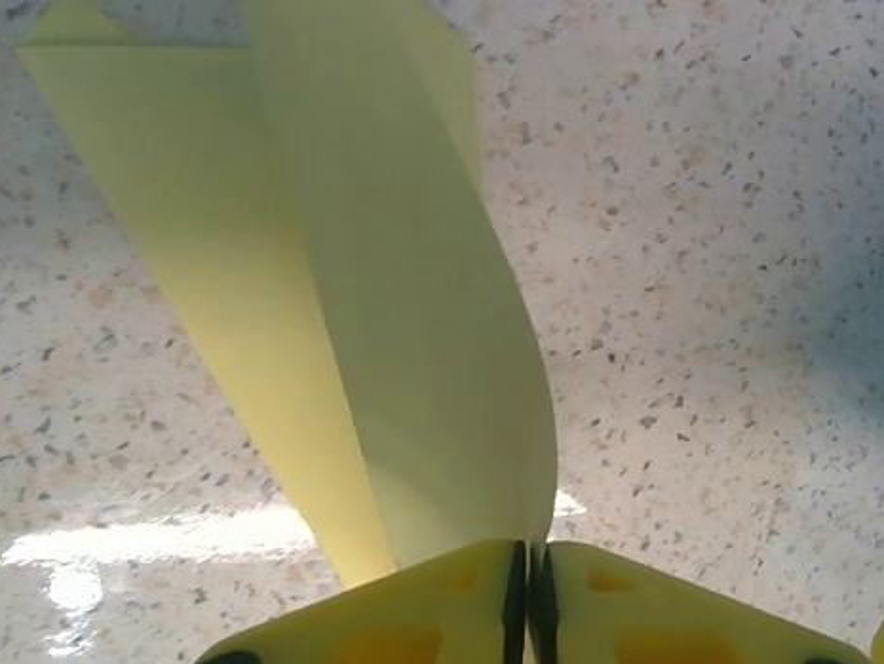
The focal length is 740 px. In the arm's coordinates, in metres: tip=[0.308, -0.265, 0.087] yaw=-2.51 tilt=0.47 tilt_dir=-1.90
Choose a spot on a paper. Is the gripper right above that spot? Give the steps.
Paper: at (288, 179)
Spot straight below the gripper: (403, 396)
Gap right in the picture ~ -0.022 m
Gap up in the picture ~ 0.047 m
Picture right, in the arm's axes = (cos(yaw), sin(yaw)) = (cos(-2.51), sin(-2.51)) = (-0.807, -0.590)
Picture up, in the arm's axes = (-sin(yaw), cos(yaw)) = (0.590, -0.807)
Move = gap right * picture right + gap up * picture up = -0.022 * (-0.807, -0.590) + 0.047 * (0.590, -0.807) = (0.045, -0.025) m
Goal = tip + move = (0.308, -0.265) + (0.045, -0.025) = (0.353, -0.290) m
Distance to move = sqrt(0.045**2 + (-0.025)**2) = 0.051 m
Lined up (within 0.02 m)? 0.051 >= 0.02, so no
